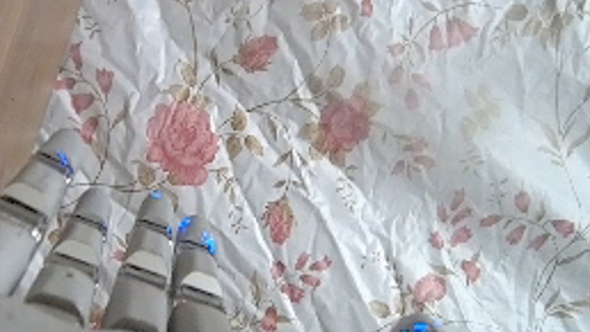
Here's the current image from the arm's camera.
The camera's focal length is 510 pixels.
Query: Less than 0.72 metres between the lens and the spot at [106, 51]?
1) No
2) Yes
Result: 2
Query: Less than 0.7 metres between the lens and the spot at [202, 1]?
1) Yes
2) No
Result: 1
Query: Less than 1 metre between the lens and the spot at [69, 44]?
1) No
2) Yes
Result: 2
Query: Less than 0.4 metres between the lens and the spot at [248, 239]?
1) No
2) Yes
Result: 1
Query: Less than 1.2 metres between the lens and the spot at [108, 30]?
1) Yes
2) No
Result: 1
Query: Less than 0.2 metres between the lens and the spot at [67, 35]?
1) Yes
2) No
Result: 2
